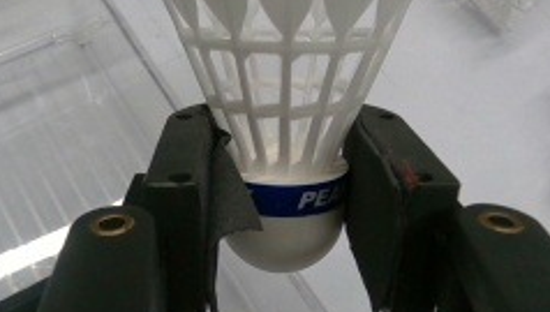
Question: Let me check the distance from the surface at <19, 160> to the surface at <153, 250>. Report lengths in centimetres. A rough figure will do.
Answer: 18 centimetres

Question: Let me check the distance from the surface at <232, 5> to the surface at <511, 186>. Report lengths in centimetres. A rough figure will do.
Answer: 22 centimetres

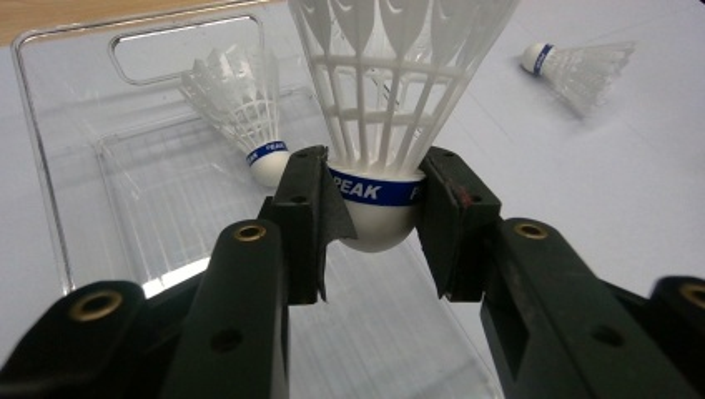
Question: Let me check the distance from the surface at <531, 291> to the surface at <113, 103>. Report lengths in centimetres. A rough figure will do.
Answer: 28 centimetres

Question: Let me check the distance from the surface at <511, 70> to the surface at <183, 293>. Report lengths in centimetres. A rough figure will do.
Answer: 35 centimetres

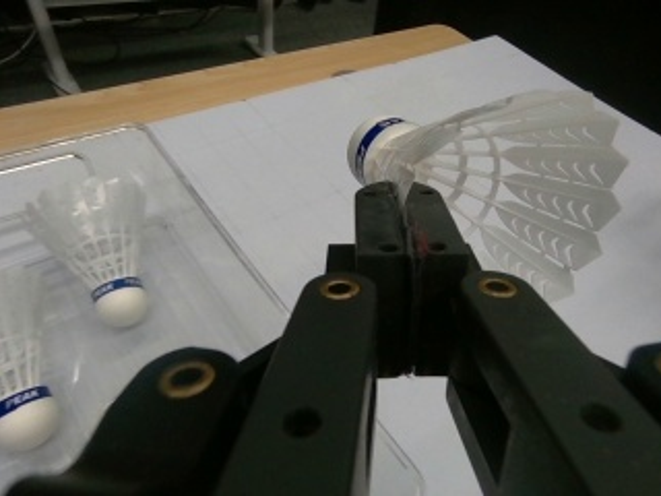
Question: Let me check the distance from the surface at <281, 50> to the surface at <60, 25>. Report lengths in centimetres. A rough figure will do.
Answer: 79 centimetres

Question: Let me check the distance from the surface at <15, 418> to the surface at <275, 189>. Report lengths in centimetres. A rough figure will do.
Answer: 22 centimetres

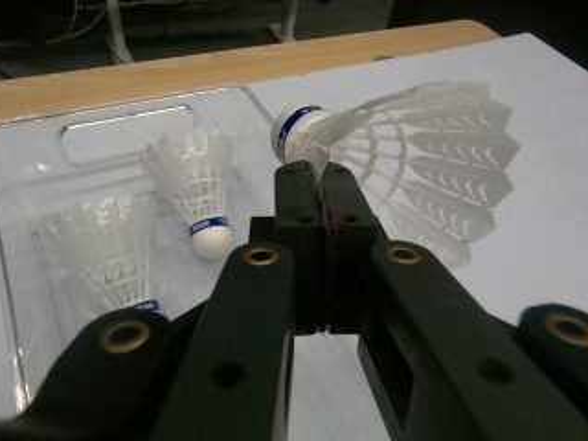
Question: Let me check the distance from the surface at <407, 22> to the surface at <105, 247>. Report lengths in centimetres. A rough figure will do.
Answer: 141 centimetres

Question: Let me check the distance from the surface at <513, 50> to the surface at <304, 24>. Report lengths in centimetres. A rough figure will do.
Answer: 155 centimetres

